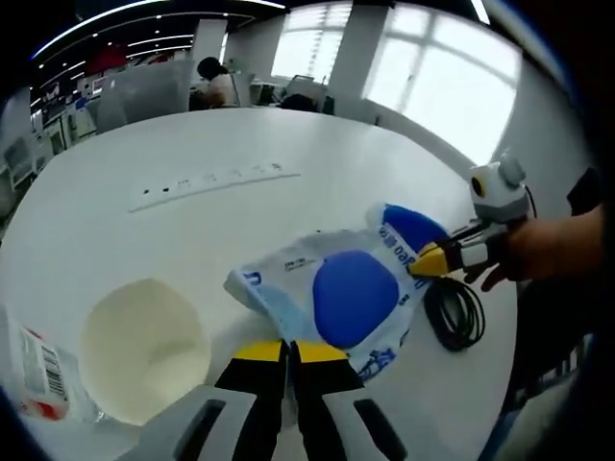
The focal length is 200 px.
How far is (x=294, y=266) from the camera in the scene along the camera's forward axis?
14.3 cm

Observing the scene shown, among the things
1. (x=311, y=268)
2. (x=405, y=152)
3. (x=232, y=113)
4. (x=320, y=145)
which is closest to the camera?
(x=311, y=268)

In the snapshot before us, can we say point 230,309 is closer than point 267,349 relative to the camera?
No

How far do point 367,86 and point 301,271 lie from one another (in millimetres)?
2864

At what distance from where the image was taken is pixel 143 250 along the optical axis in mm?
181

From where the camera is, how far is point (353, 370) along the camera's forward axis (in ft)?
0.24

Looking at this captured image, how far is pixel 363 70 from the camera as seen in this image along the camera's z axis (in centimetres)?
187.9

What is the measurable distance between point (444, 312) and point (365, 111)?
272.4 centimetres

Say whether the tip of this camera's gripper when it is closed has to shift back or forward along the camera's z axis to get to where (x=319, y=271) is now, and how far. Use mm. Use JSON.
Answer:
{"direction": "forward", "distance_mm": 26}

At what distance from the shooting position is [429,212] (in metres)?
0.36

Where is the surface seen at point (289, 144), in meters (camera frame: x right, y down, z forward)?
(-0.024, -0.214, 0.426)

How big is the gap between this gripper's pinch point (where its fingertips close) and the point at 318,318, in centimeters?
1.5

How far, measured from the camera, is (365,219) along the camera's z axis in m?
0.29

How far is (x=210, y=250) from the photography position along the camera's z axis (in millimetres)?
202

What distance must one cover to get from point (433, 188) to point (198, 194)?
572 millimetres

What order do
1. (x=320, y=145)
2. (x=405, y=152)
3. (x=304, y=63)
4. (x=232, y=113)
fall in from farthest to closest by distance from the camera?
(x=304, y=63) > (x=405, y=152) > (x=232, y=113) > (x=320, y=145)

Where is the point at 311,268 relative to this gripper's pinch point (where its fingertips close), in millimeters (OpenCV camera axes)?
(11, -29, 25)

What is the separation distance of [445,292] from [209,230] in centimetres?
32.5

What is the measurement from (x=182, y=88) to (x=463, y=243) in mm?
984

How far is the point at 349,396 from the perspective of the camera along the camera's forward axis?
0.06 meters

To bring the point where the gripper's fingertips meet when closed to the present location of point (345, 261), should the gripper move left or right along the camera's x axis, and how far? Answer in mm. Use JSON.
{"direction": "right", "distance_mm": 40}

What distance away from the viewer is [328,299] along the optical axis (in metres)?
0.14

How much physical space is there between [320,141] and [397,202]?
10.00 inches

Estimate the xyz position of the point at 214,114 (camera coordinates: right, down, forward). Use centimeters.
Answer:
(-28.0, -40.8, 53.5)

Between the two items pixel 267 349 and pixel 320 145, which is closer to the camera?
pixel 267 349

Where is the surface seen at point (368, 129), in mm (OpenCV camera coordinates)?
(289, -469, 744)

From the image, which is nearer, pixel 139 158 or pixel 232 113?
pixel 139 158
